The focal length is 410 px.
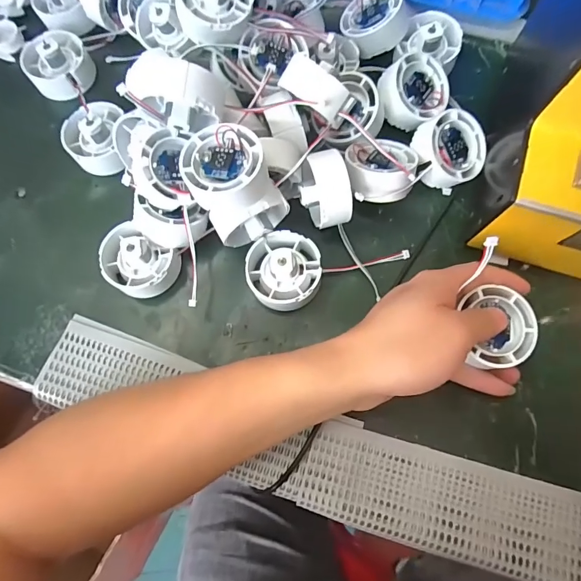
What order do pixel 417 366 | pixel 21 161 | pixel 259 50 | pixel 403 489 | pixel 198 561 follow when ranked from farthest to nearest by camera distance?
pixel 198 561 → pixel 21 161 → pixel 259 50 → pixel 403 489 → pixel 417 366

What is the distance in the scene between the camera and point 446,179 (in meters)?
0.31

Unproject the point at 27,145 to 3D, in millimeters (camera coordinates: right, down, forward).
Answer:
(-230, -127, 357)

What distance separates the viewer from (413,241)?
0.32 meters

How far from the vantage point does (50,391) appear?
0.949ft

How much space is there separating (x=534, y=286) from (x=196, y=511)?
43.9 cm

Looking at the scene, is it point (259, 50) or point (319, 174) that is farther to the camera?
point (259, 50)

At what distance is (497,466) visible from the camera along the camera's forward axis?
0.27 m

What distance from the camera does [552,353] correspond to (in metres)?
0.29

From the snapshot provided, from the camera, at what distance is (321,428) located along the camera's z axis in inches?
10.95

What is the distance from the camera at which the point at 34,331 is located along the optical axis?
306mm

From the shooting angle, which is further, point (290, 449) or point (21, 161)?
point (21, 161)

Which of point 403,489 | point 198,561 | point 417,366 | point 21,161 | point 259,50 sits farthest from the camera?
point 198,561

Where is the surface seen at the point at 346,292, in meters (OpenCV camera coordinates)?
(0.042, 0.002, 0.308)

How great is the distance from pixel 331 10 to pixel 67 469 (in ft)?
1.39

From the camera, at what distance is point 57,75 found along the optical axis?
35.6 centimetres

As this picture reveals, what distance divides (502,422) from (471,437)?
0.02 m

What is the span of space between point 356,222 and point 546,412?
0.19 m

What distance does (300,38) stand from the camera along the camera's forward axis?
319mm

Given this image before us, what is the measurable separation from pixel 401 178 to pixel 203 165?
0.451 feet

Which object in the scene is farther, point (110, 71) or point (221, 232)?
point (110, 71)

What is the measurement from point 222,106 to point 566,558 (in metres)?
0.37

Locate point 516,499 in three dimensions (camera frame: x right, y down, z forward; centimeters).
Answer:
(14.7, 13.6, 26.6)
